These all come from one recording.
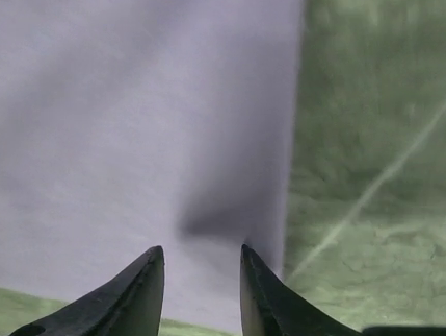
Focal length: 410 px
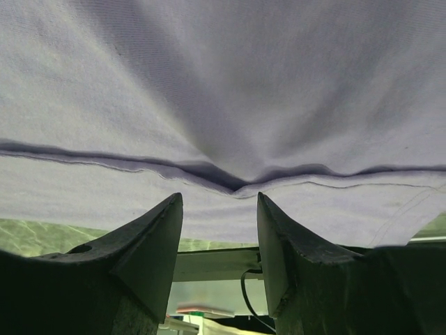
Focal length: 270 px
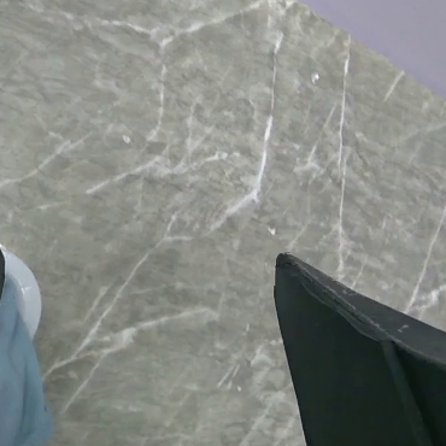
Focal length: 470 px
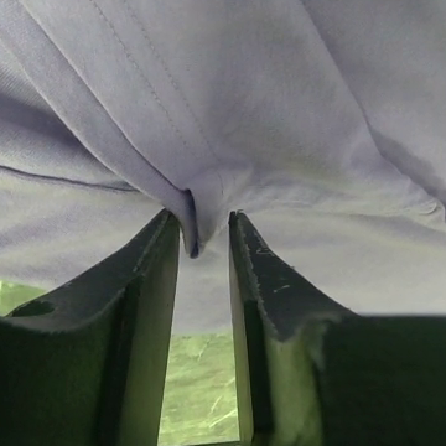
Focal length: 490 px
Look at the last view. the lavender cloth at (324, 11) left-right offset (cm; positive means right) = +3.3
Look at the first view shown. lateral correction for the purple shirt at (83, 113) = left
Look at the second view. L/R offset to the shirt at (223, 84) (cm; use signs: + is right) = +0.3
